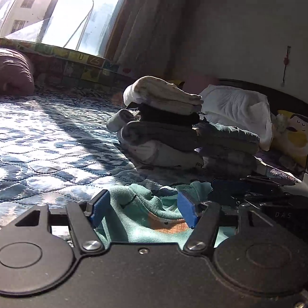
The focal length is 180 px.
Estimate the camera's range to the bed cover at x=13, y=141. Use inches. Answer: 11.4 in
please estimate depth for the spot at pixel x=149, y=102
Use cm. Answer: 44.2 cm
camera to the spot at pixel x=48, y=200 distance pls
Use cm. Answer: 19.2 cm
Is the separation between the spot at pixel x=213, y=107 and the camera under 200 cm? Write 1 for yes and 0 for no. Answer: 1
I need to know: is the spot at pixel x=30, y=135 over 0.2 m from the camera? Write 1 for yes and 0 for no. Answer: 1
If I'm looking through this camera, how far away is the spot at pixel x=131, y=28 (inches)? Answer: 56.4 in
